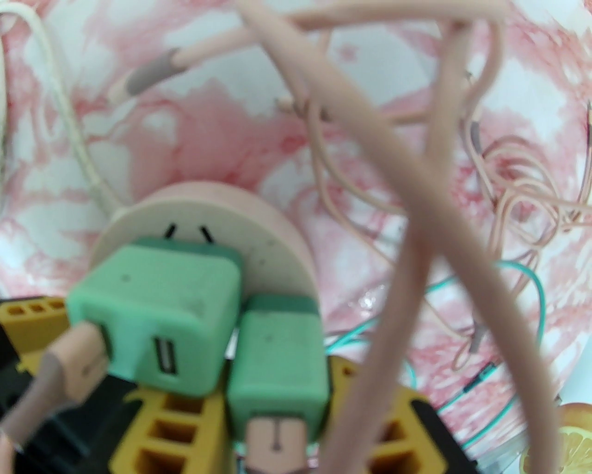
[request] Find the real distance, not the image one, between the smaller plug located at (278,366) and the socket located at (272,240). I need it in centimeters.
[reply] It comes to 4.3 centimeters.
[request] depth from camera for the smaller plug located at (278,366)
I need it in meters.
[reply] Roughly 0.071 meters.
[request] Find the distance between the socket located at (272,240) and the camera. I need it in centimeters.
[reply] I'd estimate 10.2 centimeters.
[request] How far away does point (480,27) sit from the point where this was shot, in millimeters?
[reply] Roughly 109 millimeters.
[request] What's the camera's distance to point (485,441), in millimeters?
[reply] Around 230 millimeters.
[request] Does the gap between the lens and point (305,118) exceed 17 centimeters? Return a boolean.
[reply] False
